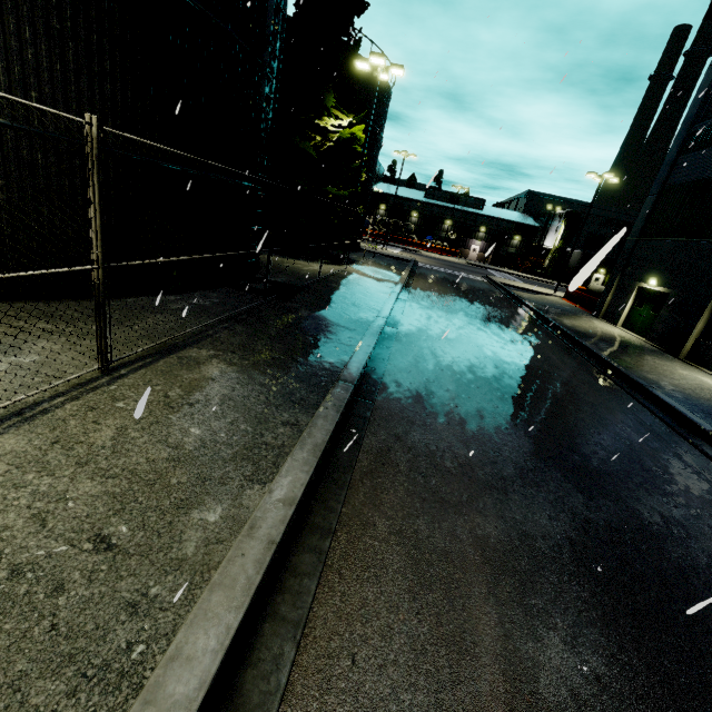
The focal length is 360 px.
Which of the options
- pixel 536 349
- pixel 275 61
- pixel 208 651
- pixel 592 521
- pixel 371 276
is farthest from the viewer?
pixel 371 276

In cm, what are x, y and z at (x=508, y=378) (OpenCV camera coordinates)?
(381, 57, 886)

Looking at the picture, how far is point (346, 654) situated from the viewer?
2553mm

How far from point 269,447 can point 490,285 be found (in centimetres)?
2886

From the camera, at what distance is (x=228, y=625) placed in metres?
2.30

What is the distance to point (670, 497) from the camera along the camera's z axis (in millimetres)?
5379

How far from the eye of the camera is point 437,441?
5.46m

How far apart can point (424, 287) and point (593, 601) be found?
18227mm

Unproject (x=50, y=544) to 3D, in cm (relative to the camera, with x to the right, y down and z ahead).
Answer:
(-245, 151, 286)

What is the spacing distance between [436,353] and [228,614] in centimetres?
798

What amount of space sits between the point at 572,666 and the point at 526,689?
51 centimetres

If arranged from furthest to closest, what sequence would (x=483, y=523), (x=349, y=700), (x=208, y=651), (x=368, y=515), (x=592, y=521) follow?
(x=592, y=521)
(x=483, y=523)
(x=368, y=515)
(x=349, y=700)
(x=208, y=651)

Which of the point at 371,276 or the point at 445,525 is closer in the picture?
the point at 445,525

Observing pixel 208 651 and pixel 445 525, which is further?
pixel 445 525

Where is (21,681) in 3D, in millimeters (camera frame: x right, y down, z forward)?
(-2056, 2001, 2189)

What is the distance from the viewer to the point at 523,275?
5059 cm

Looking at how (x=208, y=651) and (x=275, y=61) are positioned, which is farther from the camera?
(x=275, y=61)

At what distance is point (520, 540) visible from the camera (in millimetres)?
3934

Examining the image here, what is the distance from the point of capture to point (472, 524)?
400 centimetres

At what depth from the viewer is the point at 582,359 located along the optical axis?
12.3 metres

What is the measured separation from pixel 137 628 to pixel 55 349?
4505mm

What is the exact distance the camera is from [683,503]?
531 centimetres

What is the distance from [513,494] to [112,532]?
4465 millimetres
